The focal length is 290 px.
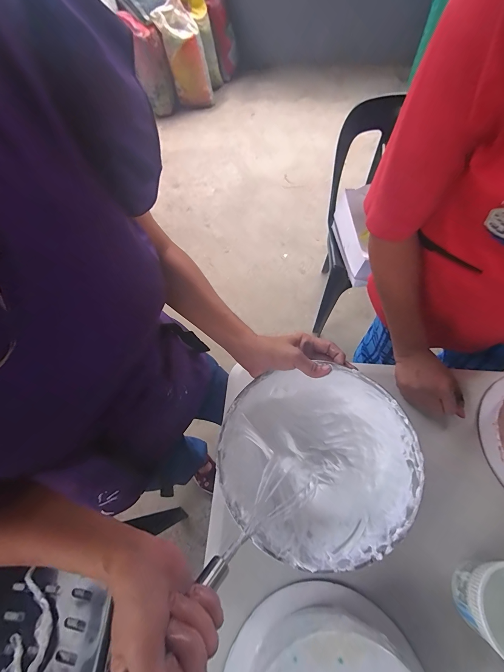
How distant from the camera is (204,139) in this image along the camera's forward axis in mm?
2050

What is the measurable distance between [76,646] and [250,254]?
1555mm

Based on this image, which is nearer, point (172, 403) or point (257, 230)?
point (172, 403)

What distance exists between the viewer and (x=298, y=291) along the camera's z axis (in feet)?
4.912

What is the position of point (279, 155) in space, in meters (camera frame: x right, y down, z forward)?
(0.193, -1.255, 1.994)

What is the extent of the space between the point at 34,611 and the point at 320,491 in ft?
2.403

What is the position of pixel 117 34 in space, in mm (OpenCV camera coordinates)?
(-86, -193, 183)

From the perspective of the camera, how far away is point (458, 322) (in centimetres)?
53.0

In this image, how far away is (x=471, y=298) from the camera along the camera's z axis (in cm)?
46.5

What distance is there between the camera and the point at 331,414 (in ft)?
1.359

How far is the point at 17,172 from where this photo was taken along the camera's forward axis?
17.2cm

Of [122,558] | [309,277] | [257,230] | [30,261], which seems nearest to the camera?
[30,261]

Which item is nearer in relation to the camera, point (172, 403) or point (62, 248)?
point (62, 248)

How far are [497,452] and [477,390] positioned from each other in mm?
95

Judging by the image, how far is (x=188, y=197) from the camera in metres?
1.821

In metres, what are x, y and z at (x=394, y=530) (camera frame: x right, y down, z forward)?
(0.166, 0.226, 0.334)

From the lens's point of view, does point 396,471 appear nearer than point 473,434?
Yes

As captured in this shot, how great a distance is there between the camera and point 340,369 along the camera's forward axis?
367 millimetres

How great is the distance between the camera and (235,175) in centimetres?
188.3

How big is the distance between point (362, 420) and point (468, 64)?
0.387 m

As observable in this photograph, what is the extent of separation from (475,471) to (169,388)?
0.474 m

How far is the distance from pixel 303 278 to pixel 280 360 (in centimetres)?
124.1

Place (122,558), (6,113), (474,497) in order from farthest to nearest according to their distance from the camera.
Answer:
(474,497)
(122,558)
(6,113)
